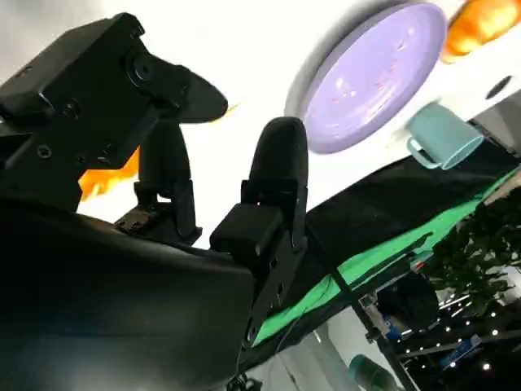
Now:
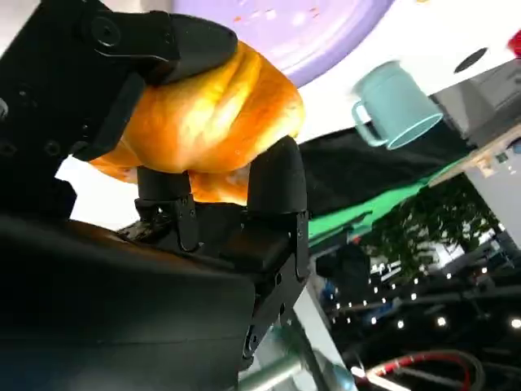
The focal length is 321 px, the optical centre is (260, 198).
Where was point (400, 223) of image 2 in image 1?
[461, 249]
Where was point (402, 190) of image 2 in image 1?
[459, 208]
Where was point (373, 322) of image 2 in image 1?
[453, 367]
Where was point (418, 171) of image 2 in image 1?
[472, 188]
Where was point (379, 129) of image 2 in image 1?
[432, 154]
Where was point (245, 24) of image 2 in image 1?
[336, 102]
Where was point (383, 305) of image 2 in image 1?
[461, 346]
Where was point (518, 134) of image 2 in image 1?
out of view
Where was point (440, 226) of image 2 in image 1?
[507, 247]
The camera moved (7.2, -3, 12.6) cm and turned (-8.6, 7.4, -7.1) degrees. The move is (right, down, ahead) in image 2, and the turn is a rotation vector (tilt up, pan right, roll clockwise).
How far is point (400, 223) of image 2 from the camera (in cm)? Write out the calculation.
Same point in image 1: (461, 249)
Lens distortion: small
Without the rotation = (461, 249) rotated by (8.6, -7.4, 7.1) degrees = (400, 219)
Shift in y = 219 − 223 = -4 px, too small to triangulate
Depth by eye ≈ 394.9 cm
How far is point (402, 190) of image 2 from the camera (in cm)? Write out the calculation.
Same point in image 1: (459, 208)
Lens distortion: small
Without the rotation = (459, 208) rotated by (8.6, -7.4, 7.1) degrees = (406, 181)
Shift in y = 181 − 190 = -9 px, too small to triangulate
Depth by eye ≈ 92.9 cm
